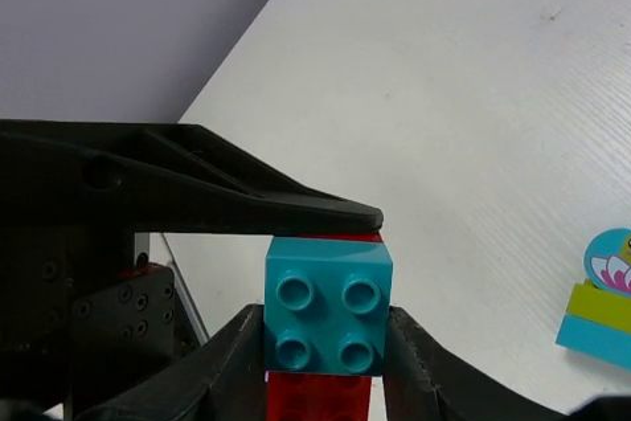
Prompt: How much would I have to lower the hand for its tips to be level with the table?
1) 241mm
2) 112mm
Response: 1

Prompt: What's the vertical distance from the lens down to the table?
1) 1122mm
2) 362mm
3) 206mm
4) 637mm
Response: 2

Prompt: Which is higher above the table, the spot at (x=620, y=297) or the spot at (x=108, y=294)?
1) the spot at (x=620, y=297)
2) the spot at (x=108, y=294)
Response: 2

